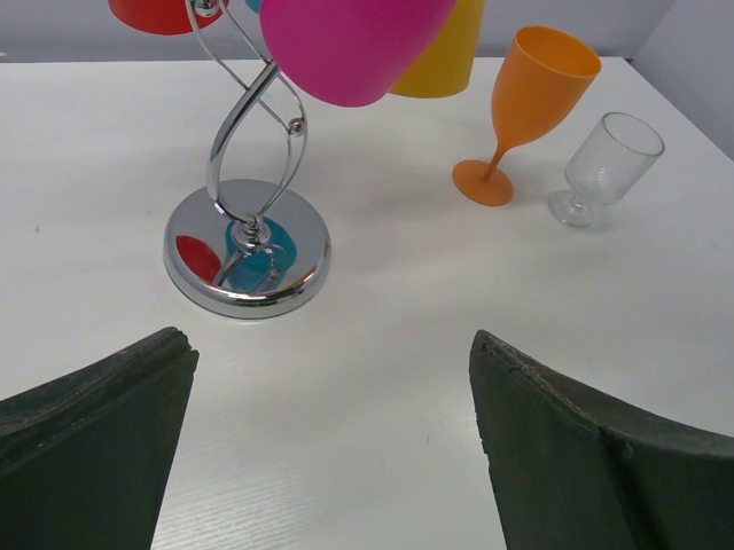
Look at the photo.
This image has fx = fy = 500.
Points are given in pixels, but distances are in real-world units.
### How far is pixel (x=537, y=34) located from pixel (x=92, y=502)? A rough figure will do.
51 cm.

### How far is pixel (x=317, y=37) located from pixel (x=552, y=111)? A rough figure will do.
31 cm.

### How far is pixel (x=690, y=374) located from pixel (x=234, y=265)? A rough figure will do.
44 cm.

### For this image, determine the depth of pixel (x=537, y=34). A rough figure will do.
47 cm.

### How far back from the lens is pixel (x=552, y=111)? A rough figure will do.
46 cm.

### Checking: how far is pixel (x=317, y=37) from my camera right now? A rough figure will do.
22 cm.

